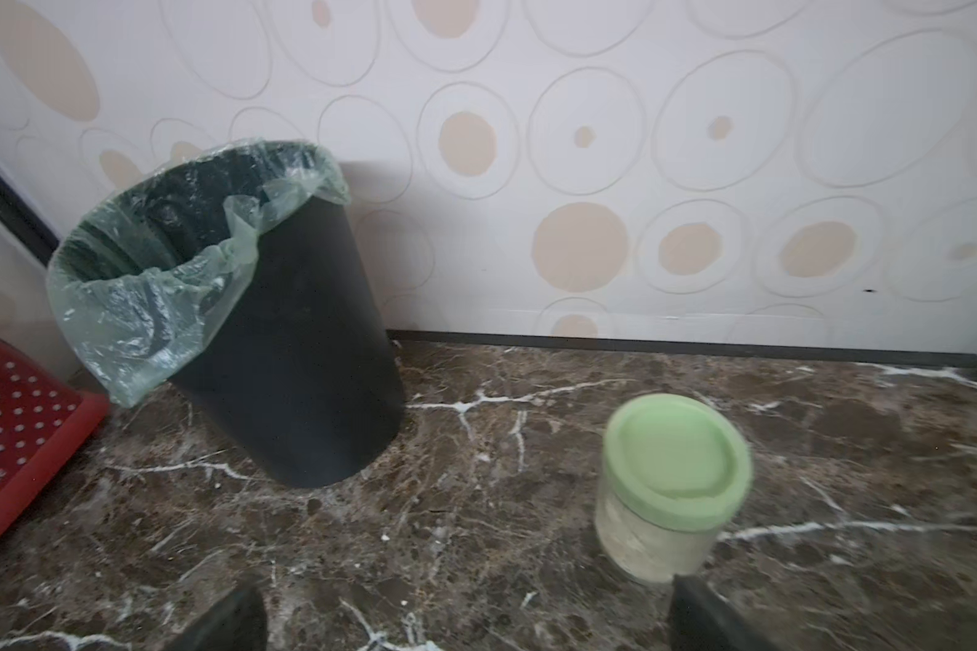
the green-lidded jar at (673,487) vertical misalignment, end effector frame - Down 2.9 inches.
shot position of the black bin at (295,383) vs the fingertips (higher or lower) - Higher.
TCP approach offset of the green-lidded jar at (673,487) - 4.7 inches.
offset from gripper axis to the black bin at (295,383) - Left 5.5 inches, then down 2.8 inches.
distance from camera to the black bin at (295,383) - 13.1 inches.
